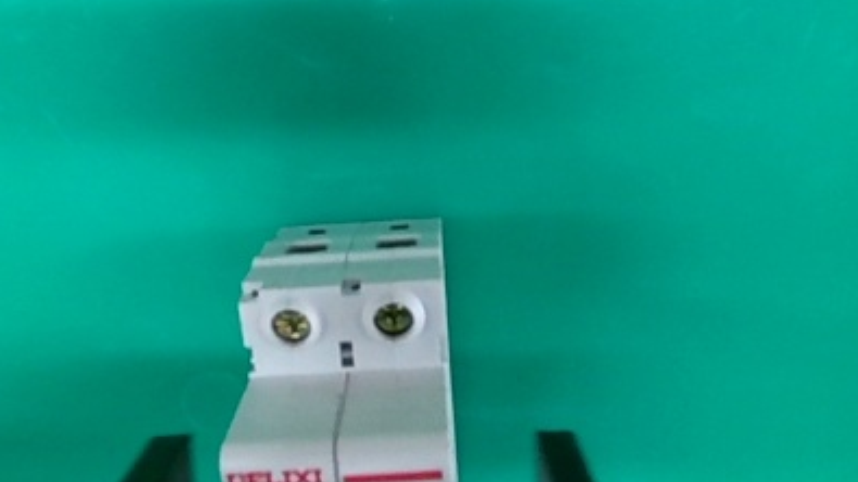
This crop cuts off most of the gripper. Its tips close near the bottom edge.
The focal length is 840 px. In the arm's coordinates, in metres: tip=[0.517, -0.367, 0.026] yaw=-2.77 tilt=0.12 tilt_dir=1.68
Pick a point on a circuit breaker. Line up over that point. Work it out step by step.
Circuit breaker: pixel (344, 452)
Where the gripper would land: (362, 467)
Gap right in the picture ≈ 0.001 m
Gap up in the picture ≈ 0.023 m
Picture right, in the arm's axes = (cos(yaw), sin(yaw)) = (cos(-2.77), sin(-2.77)) = (-0.932, -0.363)
Picture up, in the arm's axes = (-sin(yaw), cos(yaw)) = (0.363, -0.932)
Move = gap right × picture right + gap up × picture up = 0.001 × (-0.932, -0.363) + 0.023 × (0.363, -0.932) = (0.007, -0.022) m
Target = tip + move = (0.517, -0.367) + (0.007, -0.022) = (0.524, -0.389) m
Distance to move = √(0.007² + (-0.022)²) = 0.023 m
Lined up already (within 0.02 m)? 0.023 ≥ 0.02, so no
